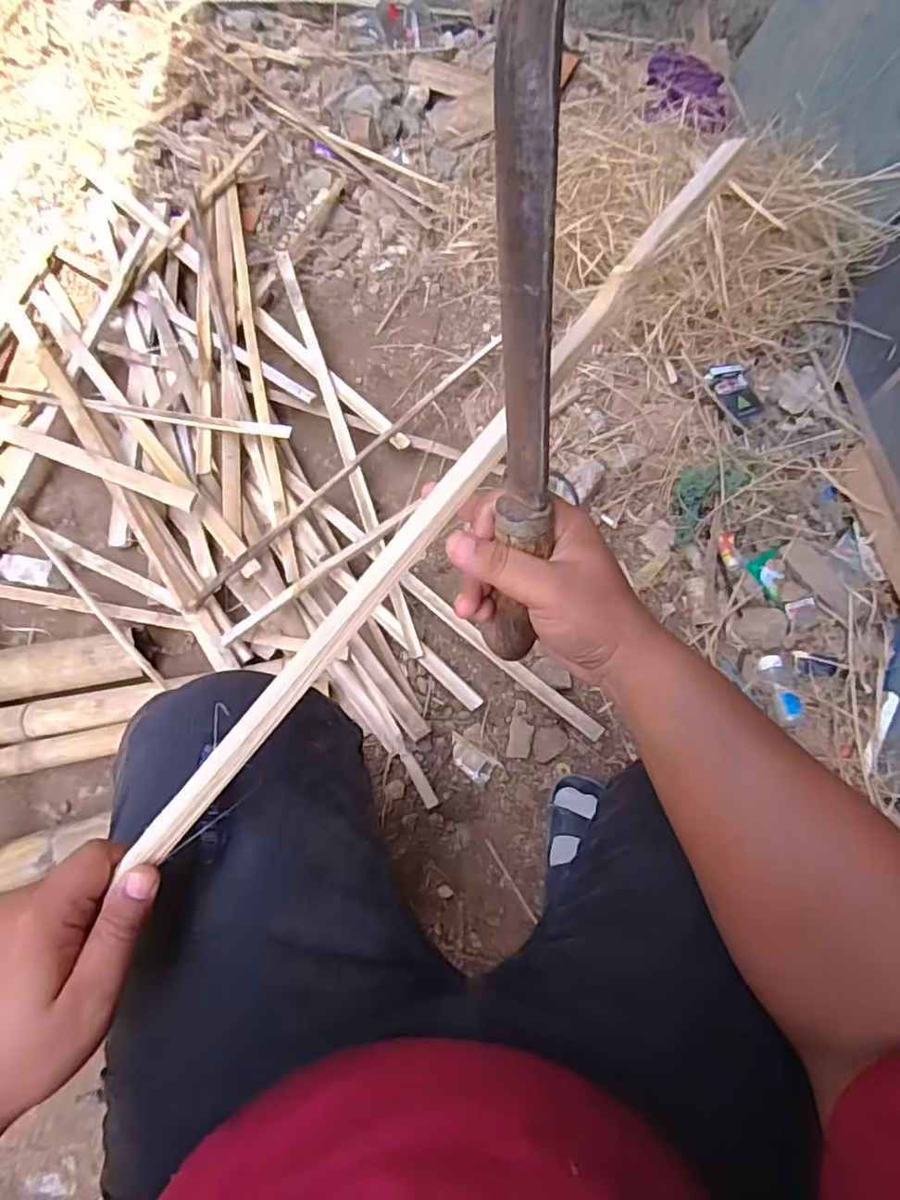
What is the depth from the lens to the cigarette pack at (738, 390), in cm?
94.4
